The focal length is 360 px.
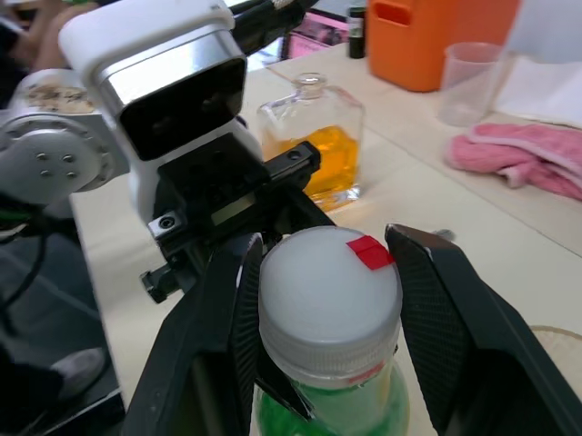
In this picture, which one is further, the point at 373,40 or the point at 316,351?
the point at 373,40

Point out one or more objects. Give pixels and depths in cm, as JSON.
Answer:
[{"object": "square bottle", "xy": [340, 162], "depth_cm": 35.3}, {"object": "white cap", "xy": [327, 282], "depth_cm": 8.5}]

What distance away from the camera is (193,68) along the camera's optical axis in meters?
0.096

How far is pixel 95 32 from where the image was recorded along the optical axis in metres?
0.092

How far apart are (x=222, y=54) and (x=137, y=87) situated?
24 millimetres

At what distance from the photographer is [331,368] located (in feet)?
0.256

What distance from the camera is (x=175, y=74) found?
95 millimetres

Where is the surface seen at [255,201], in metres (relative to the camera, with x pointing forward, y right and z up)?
(0.143, -0.014, 0.005)

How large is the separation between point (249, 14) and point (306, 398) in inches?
4.79

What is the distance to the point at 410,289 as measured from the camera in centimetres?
8.6

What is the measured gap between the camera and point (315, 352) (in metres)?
0.076

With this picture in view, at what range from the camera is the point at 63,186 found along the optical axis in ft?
0.657

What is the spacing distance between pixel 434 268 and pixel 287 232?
91 mm

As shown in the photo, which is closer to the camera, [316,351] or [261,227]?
[316,351]

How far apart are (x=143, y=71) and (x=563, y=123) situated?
568 mm

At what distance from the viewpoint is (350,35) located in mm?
675

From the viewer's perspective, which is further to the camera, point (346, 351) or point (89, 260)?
point (89, 260)

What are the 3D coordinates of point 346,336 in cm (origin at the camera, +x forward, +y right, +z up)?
(7.5, 1.2, -2.5)
